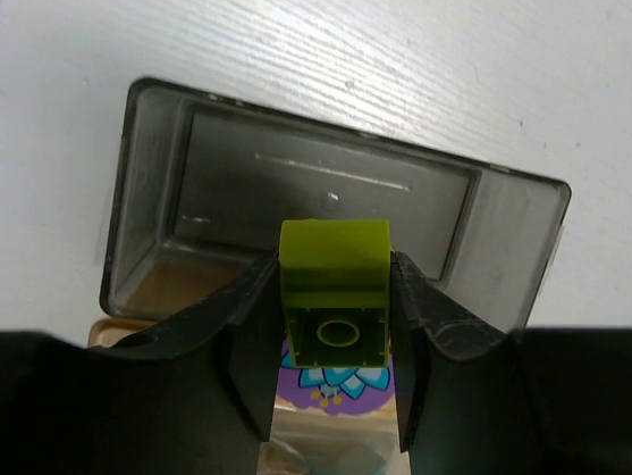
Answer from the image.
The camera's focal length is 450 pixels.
**Question:** From fingertips to the lime-green lego at column 334, row 261, what's the distance in centimeters?
**Answer:** About 2.4 centimeters.

